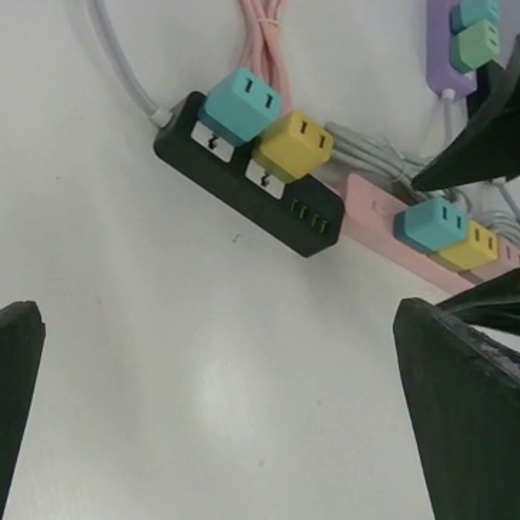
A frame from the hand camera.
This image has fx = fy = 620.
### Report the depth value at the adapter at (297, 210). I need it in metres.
0.473m

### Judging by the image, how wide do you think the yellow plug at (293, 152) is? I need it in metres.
0.049m

